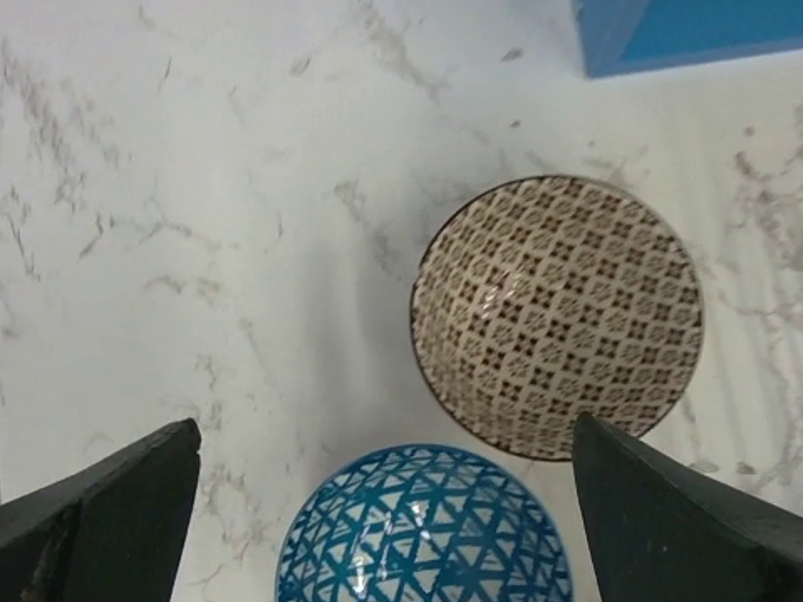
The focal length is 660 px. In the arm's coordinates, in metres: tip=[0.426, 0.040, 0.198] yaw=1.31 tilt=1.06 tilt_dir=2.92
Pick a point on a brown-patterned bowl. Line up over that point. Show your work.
Brown-patterned bowl: at (559, 302)
Going straight down, the gripper lands at: (411, 450)
Error right in the image ≈ 0.069 m
Error up in the image ≈ 0.070 m
Image right, in the arm's axes = (cos(yaw), sin(yaw)) = (cos(1.31), sin(1.31)) = (0.258, 0.966)
Image up, in the arm's axes = (-sin(yaw), cos(yaw)) = (-0.966, 0.258)
Move = error right * image right + error up * image up = 0.069 * (0.258, 0.966) + 0.070 * (-0.966, 0.258) = (-0.050, 0.085) m
Goal = tip + move = (0.426, 0.040) + (-0.050, 0.085) = (0.376, 0.125) m
Length of the move = sqrt((-0.050)^2 + 0.085^2) = 0.099 m
Lined up to begin with (within 0.02 m)? 0.099 >= 0.02, so no
